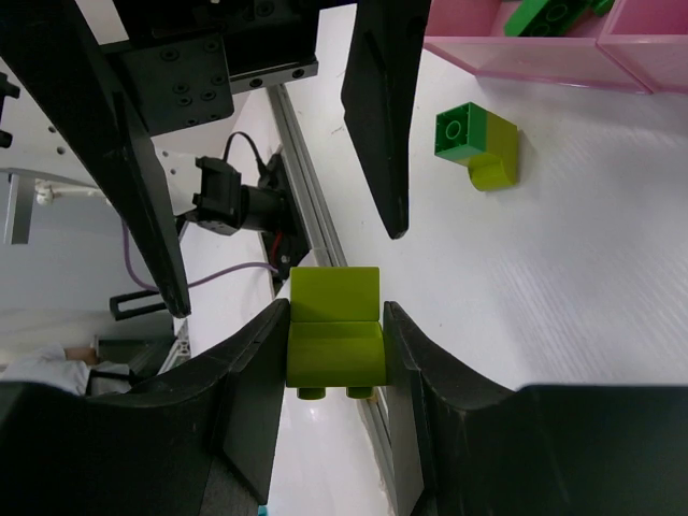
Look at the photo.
- viewer distance to the translucent yellow-green brick at column 332, row 332: 141 millimetres
- the pink bin at column 539, row 61 distance from lens: 270 millimetres
- 3D dist the translucent yellow-green brick at column 332, row 332 to the pink bin at column 539, row 61: 235 millimetres
- pixel column 496, row 24 distance to camera: 350 millimetres
- nearest pick (pixel column 97, row 72, pixel column 300, row 496): pixel column 97, row 72
- closer to camera (pixel column 413, row 391 vs pixel column 116, row 358): pixel column 413, row 391
- Distance (pixel column 97, row 72, pixel column 300, row 496): 515 millimetres
- pixel column 620, row 155/pixel column 233, row 492 closer to camera: pixel column 233, row 492
